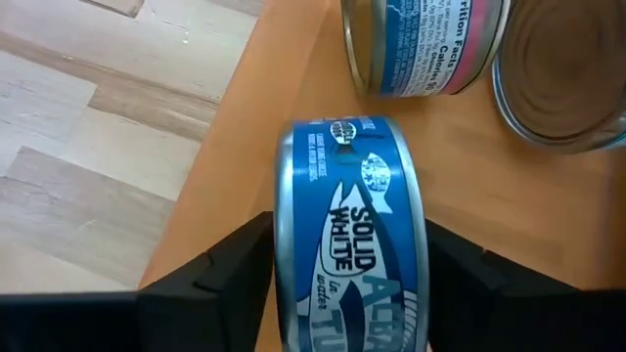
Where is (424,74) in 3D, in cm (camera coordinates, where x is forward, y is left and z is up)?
(12.1, -4.3, 3.7)

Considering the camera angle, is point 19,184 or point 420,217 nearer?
point 420,217

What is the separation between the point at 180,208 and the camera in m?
0.157

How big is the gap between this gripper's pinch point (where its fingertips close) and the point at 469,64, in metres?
0.077

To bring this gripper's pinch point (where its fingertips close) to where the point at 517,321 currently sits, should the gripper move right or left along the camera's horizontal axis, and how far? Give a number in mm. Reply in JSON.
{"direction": "right", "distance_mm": 24}

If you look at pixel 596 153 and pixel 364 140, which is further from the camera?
pixel 596 153

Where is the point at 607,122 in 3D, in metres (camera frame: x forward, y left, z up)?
(0.116, -0.109, 0.018)

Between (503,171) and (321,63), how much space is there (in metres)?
0.110

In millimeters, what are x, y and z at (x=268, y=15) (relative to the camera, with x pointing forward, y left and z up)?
(180, 24, 89)

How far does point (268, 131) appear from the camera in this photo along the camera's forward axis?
165 mm

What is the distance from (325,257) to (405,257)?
18 millimetres

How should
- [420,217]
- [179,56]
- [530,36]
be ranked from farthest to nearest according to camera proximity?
[179,56]
[530,36]
[420,217]

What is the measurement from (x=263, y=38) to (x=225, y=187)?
0.085m

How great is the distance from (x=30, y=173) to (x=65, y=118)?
0.105 ft

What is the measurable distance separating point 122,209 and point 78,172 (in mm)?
31

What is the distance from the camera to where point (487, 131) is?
0.165m

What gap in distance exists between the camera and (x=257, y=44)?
0.176m

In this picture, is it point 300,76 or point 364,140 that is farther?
point 300,76

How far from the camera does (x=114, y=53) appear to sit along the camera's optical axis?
174 mm

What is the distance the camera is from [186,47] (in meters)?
0.175

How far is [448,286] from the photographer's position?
0.241 feet

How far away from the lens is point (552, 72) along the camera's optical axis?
139mm

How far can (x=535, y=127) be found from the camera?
5.78 inches

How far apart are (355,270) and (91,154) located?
0.510 feet

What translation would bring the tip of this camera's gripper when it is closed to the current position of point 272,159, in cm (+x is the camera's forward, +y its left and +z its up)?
(5.3, 3.0, 2.5)

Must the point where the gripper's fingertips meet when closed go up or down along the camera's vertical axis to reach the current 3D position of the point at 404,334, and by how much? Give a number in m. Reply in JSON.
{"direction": "down", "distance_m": 0.020}

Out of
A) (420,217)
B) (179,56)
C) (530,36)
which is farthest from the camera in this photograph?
(179,56)
